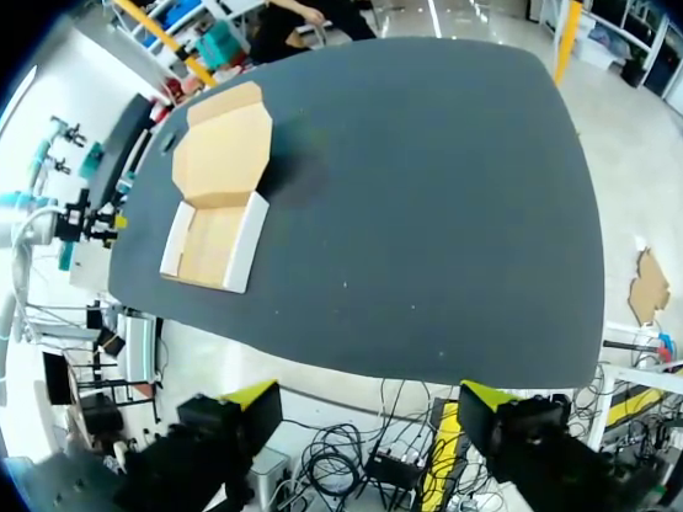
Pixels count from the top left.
Measured in 3D, the distance from the surface at column 298, row 91 to the surface at column 394, row 366 is 53.9 cm.
Measured in 3D, the distance from the surface at column 235, row 250 to the surface at column 356, row 260 is 16.4 cm.
Measured in 3D, the distance from the surface at column 187, row 305 to the surface at column 490, row 249 is 48.2 cm.
